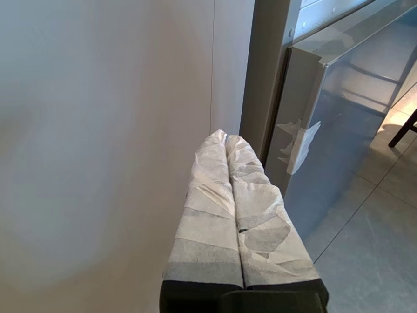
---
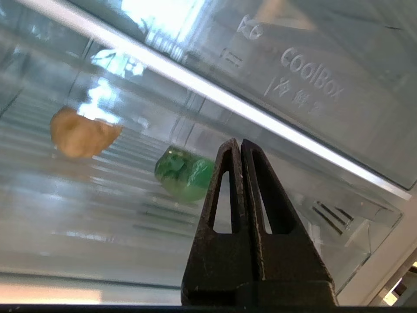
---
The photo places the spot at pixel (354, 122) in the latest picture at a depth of 232 mm.
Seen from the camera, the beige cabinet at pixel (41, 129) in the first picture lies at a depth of 218 mm.
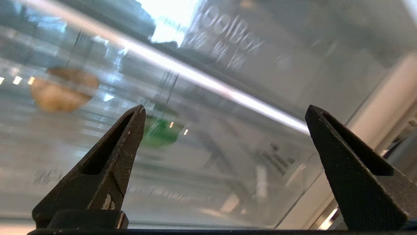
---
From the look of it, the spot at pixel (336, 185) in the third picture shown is 92 mm from the camera.
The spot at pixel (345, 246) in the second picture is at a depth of 325 mm.
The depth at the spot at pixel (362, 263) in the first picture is 1012 mm.
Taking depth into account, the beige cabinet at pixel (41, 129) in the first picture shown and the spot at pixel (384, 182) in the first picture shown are 1346 mm apart.
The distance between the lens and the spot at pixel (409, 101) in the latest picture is 239 mm.
